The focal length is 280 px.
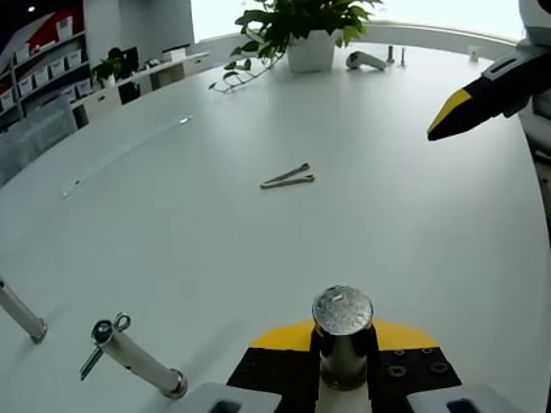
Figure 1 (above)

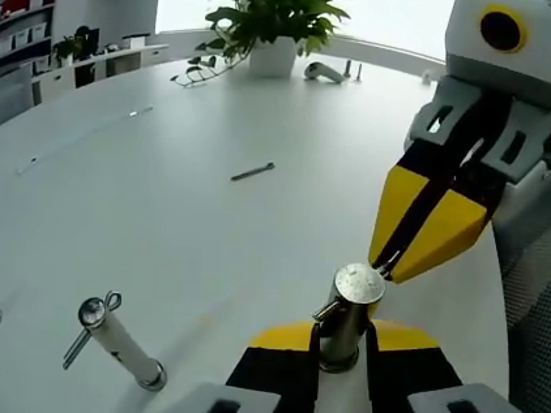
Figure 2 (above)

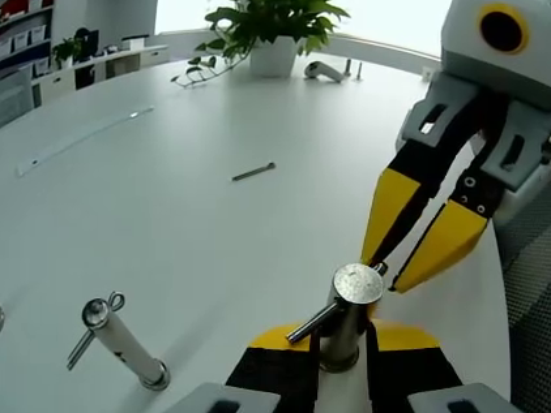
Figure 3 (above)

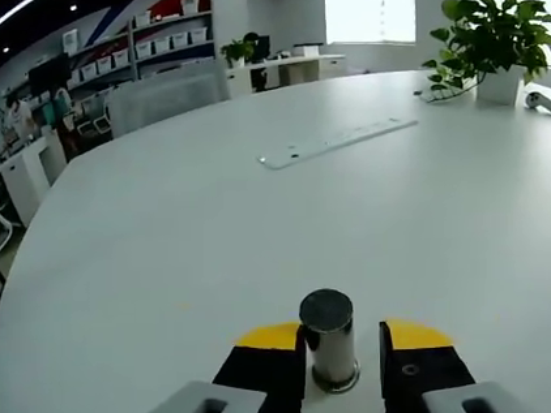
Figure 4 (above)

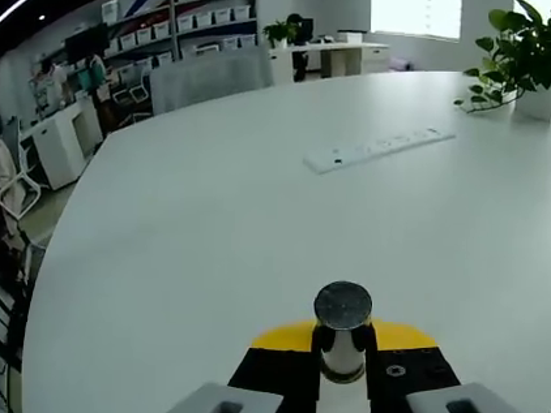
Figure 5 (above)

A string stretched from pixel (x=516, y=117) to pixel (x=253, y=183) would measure 70.4 cm.
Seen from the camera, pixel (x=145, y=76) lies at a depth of 411.7 cm.
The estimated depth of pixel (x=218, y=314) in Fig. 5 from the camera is 21.4 cm.
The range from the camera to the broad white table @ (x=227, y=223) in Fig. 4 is 26.2 cm.
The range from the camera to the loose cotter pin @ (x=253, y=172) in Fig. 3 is 28.2 cm.
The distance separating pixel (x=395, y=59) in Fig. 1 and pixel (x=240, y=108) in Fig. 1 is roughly 73.8 cm.
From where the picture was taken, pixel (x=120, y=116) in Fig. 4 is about 79.4 cm away.
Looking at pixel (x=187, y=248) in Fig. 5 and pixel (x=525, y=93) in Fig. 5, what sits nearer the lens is pixel (x=187, y=248) in Fig. 5.
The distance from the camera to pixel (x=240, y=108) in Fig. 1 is 50.8 cm.
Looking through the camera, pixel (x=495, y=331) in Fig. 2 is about 12.8 cm away.
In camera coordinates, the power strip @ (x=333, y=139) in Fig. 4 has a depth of 40.4 cm.
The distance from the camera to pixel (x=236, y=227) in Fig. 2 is 21.6 cm.
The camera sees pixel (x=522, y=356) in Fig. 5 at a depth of 11.8 cm.
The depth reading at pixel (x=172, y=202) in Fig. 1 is 27.4 cm.
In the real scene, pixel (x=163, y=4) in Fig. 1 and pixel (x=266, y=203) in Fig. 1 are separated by 518.6 cm, point to point.
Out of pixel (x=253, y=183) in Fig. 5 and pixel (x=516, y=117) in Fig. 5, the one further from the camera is pixel (x=516, y=117) in Fig. 5.
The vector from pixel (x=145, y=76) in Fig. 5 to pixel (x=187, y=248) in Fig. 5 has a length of 502.0 cm.
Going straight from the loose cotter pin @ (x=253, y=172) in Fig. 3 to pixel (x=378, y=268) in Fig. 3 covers 19.2 cm.
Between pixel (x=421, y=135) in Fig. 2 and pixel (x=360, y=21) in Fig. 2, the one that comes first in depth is pixel (x=421, y=135) in Fig. 2.
